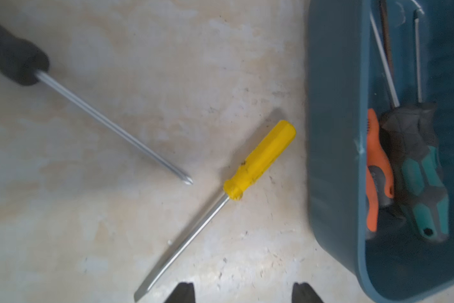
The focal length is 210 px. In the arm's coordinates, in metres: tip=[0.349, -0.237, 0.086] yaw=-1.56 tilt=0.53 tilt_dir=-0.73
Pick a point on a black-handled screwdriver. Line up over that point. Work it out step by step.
Black-handled screwdriver: at (17, 62)
Spot straight below the gripper: (203, 232)
Offset right in the picture ≈ -0.092 m
Offset up in the picture ≈ 0.097 m
Picture right, in the arm's axes = (cos(yaw), sin(yaw)) = (cos(-1.56), sin(-1.56)) = (0.011, -1.000)
Picture up, in the arm's axes = (-sin(yaw), cos(yaw)) = (1.000, 0.011)
Move = offset right × picture right + offset up × picture up = -0.092 × (0.011, -1.000) + 0.097 × (1.000, 0.011) = (0.096, 0.093) m
Target = tip + move = (0.349, -0.237) + (0.096, 0.093) = (0.445, -0.144) m
Length of the move = √(0.096² + 0.093²) = 0.134 m
Lined up before moving (within 0.02 m)? 0.134 ≥ 0.02, so no
